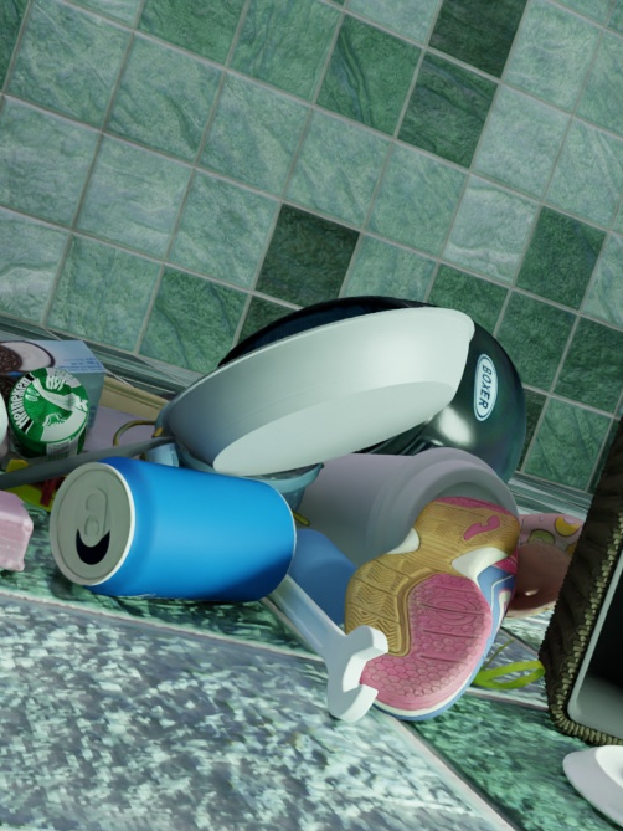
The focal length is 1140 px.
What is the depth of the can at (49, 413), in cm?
77.5
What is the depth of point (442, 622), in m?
0.650
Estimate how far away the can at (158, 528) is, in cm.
68.5
